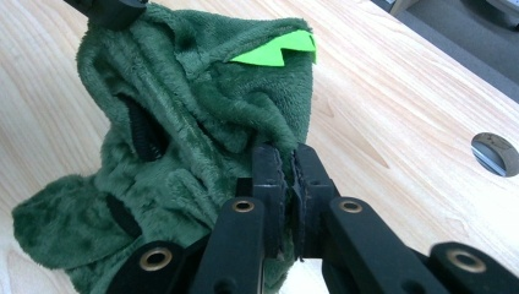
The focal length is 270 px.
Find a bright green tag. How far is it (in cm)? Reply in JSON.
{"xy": [298, 41], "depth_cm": 10.6}
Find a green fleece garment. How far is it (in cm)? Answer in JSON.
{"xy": [225, 105], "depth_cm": 9.8}
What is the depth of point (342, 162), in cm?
24.8
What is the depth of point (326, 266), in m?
0.07
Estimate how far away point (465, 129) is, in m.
0.28
